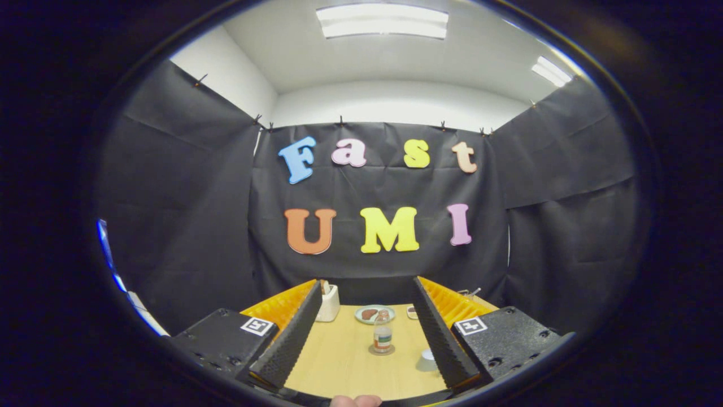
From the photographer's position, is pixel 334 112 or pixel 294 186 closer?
pixel 294 186

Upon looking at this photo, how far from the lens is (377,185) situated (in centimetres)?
112.4

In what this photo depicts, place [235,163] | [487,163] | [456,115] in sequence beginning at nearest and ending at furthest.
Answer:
[235,163]
[487,163]
[456,115]

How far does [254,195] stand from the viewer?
1.004m

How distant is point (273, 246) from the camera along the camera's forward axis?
0.965 metres

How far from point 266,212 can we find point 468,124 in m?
2.175

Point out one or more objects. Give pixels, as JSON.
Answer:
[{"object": "round coaster", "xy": [382, 353]}]

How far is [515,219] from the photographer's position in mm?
985

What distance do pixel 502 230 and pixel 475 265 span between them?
375 mm

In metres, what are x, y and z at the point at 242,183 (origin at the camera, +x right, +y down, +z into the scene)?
(-0.784, -0.165, 0.945)

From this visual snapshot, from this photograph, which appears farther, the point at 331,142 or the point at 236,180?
the point at 331,142

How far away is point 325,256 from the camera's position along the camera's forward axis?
99.7 centimetres

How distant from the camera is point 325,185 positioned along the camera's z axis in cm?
110.3

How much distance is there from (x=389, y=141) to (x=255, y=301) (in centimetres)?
154.9

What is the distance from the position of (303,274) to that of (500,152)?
5.759ft

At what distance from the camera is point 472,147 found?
3.970 feet

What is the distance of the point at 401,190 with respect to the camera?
112.8 cm

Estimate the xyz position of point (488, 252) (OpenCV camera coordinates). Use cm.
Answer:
(85.6, 37.1, 102.4)
